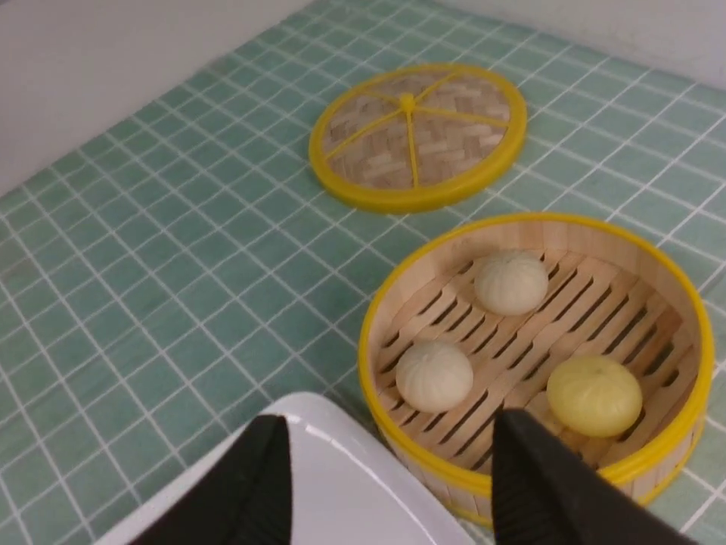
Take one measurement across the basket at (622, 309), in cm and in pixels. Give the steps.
Physical size: about 22.0 cm
Edge pixels: (362, 388), (712, 340)
Size in pixels = sqrt((712 - 362)^2 + (388 - 340)^2) = 353 px
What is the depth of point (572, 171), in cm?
64.4
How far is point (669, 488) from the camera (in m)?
0.430
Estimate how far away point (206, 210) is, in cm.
74.2
